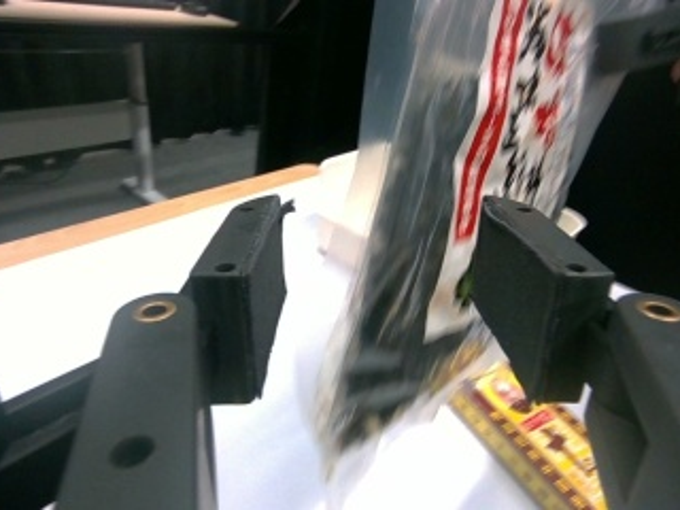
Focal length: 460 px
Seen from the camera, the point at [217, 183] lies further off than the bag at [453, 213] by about 1.981 m.
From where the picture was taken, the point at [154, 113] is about 2.324 m away.
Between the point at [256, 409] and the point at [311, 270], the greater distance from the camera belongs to the point at [311, 270].
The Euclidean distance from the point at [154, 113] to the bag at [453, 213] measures 2.478 m.
